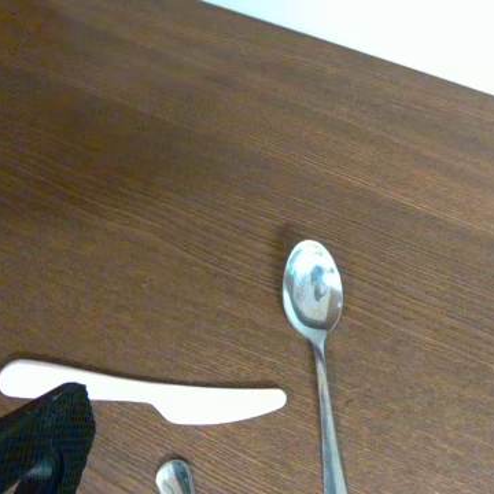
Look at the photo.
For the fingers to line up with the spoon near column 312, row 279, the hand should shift 0.4 cm right.
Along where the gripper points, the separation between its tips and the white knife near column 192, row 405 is 13.4 cm.
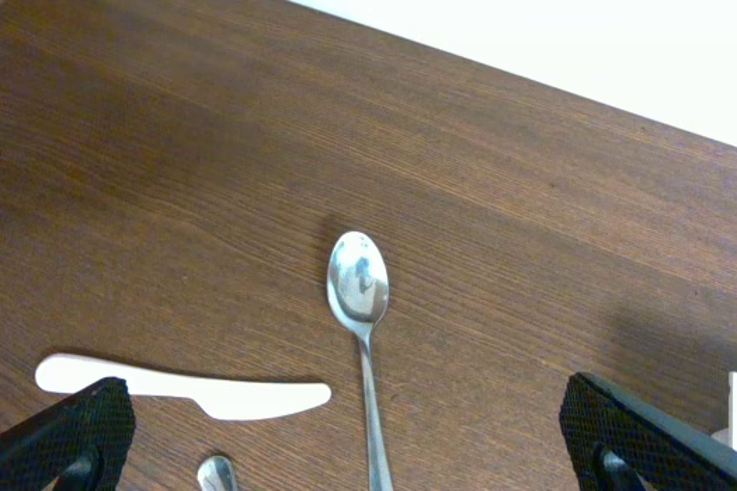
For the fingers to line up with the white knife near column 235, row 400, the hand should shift 7.0 cm left.
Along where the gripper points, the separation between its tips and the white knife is 13.4 cm.
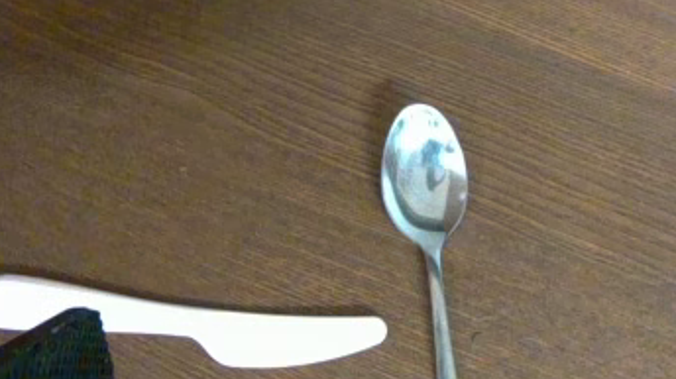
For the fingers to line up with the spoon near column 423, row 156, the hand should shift 0.4 cm right.
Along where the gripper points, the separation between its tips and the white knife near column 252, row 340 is 13.4 cm.
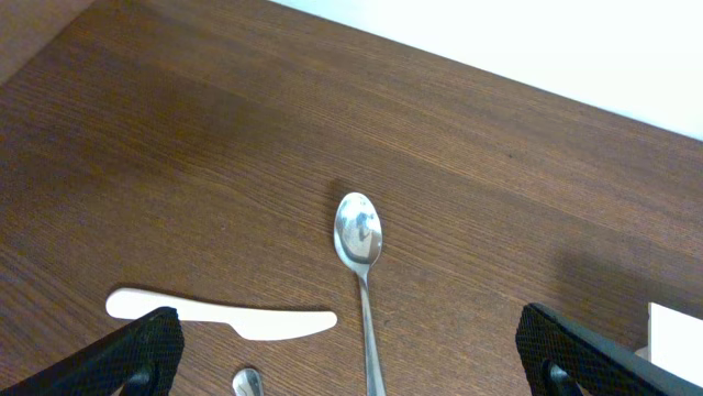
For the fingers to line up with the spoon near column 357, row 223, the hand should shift 0.4 cm right.
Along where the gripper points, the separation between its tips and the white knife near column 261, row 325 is 13.4 cm.
